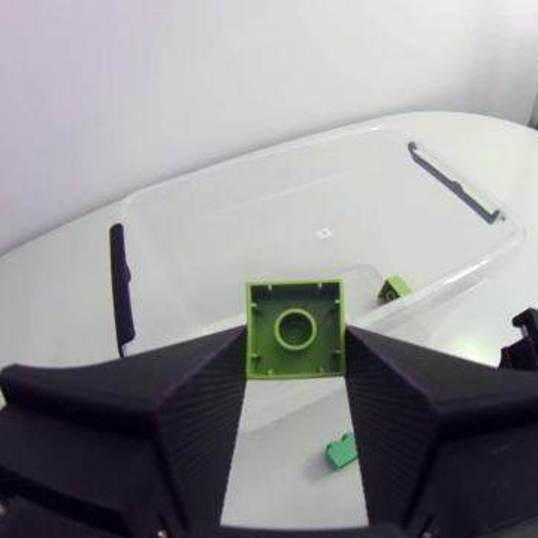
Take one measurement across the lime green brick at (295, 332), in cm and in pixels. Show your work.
True size ≈ 3.1 cm
Edges: (295, 281), (295, 377)
Apparent size = 377 - 281 = 96 px
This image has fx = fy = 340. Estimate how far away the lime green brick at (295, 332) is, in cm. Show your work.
Distance from the camera = focal length · true size / apparent size = 340 · 3.1 / 96 = 11.0 cm
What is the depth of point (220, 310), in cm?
36.5
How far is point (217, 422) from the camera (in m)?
0.068
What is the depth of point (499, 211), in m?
0.233
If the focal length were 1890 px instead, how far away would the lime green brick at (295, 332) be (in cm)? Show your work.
Distance from the camera = focal length · true size / apparent size = 1890 · 3.1 / 96 = 61.0 cm
